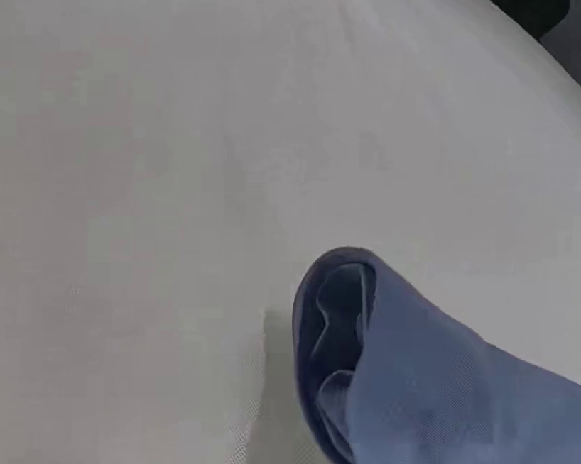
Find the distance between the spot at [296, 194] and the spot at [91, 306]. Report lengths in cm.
10.2

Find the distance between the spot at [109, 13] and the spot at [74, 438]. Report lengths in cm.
22.3

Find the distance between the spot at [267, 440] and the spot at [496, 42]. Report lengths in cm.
72.5

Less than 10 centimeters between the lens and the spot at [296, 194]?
Nope.

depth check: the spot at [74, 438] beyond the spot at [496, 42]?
Nope.

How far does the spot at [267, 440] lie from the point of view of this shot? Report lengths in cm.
12.2

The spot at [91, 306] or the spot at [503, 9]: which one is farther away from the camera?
spot at [503, 9]

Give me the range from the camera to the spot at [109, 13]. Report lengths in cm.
21.3

